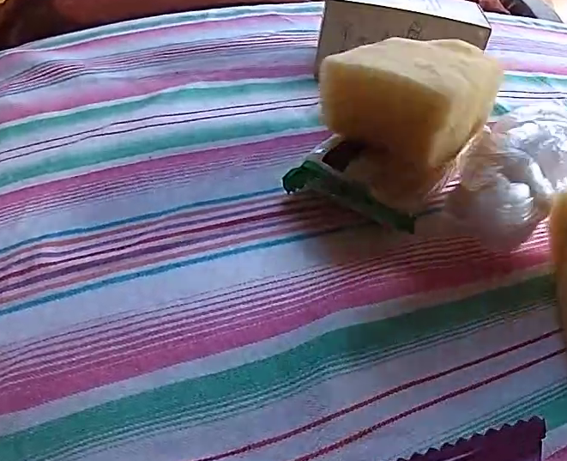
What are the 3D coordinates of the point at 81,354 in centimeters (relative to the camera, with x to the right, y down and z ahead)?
(-6.4, 3.4, 15.3)

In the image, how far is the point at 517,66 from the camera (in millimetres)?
381

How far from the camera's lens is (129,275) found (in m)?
0.18

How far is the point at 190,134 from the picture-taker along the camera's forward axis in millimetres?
252

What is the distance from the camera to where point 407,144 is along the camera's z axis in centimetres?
19.4

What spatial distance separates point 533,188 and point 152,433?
151mm

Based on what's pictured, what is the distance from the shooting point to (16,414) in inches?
5.35

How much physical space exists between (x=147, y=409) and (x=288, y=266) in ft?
0.23

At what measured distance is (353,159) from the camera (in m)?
0.21

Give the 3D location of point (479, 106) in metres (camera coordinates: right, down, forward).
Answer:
(0.077, -0.054, 0.204)

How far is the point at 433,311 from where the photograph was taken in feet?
0.56

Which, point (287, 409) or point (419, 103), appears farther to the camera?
point (419, 103)

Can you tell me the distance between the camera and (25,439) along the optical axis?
13.0 centimetres

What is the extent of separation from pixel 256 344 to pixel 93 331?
54mm

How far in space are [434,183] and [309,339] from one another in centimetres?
8.8

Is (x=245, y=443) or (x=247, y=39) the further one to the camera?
(x=247, y=39)

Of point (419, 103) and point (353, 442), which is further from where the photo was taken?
point (419, 103)

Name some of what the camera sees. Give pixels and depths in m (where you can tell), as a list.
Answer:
- striped tablecloth (70, 287): 0.174 m
- white carton (405, 20): 0.289 m
- crumpled clear plastic bag (518, 166)
- green-edged cracker pack (353, 178): 0.204 m
